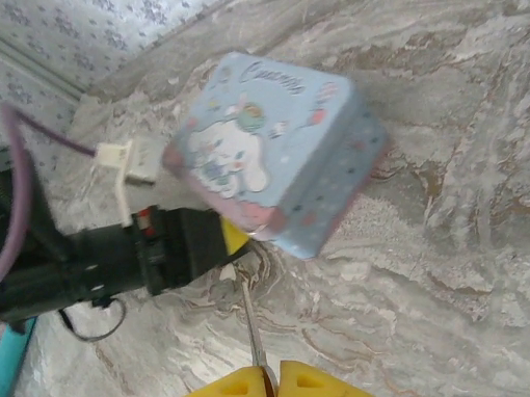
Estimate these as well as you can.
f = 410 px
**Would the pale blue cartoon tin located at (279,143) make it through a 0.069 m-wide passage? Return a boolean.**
False

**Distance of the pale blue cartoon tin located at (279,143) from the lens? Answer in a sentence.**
Along the camera's viewing axis, the pale blue cartoon tin located at (279,143) is 27.7 cm out.

